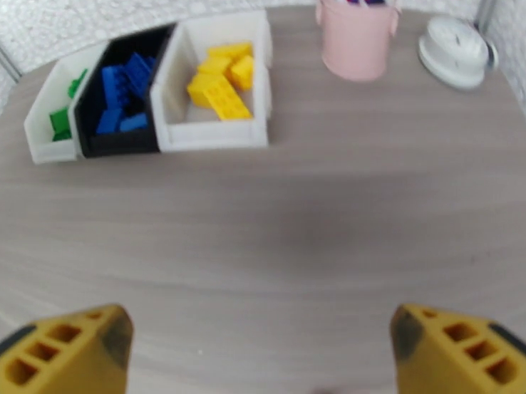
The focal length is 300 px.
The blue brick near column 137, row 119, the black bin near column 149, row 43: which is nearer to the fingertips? The blue brick.
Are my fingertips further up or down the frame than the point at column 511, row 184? Down.
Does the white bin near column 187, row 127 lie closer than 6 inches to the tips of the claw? No.
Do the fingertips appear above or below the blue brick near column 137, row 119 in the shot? Below.
